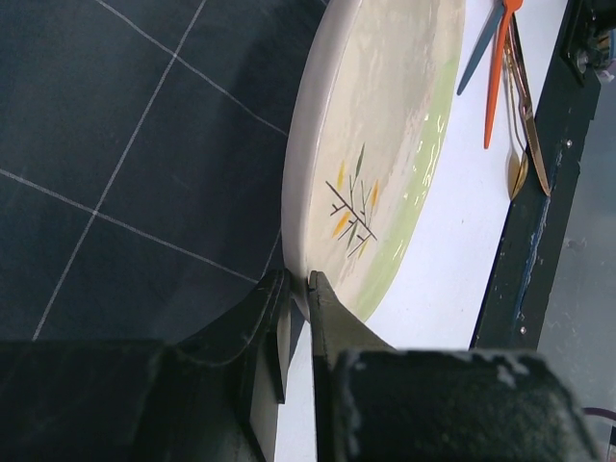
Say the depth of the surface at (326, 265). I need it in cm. 16.4 centimetres.
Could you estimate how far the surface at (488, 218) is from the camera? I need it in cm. 37.4 centimetres.
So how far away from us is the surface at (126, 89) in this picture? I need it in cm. 17.6 centimetres.
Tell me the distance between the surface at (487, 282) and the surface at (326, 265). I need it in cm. 27.9 centimetres.
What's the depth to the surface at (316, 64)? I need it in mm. 117 millimetres.
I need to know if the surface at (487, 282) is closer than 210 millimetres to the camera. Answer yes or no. No.
